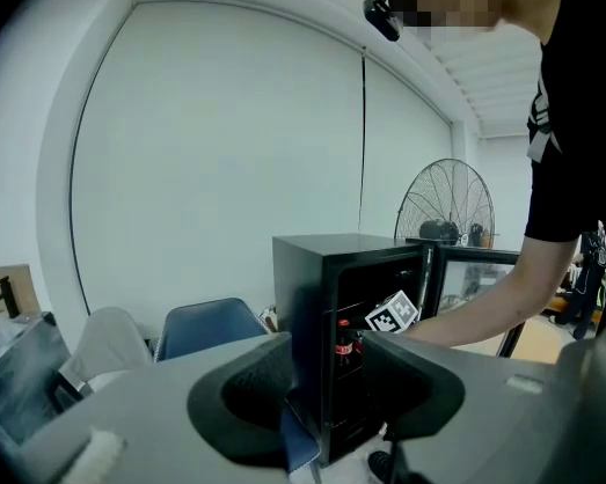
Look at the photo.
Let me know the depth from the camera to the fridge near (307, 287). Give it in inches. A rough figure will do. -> About 14 inches.
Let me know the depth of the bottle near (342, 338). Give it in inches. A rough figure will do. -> About 16 inches.
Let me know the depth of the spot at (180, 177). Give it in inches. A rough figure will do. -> About 29 inches.
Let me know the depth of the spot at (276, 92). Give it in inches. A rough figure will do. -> About 32 inches.
